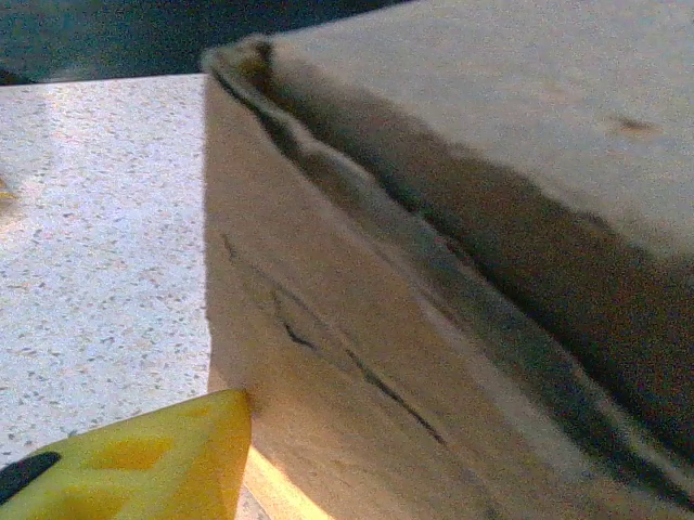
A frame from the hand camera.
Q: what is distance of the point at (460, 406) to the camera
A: It's about 58 mm away.
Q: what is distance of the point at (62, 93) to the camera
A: It's about 333 mm away.
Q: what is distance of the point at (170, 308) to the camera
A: It's about 216 mm away.
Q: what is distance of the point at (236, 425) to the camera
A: It's about 84 mm away.
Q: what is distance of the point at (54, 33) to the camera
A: It's about 320 mm away.
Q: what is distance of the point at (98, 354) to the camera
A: It's about 195 mm away.
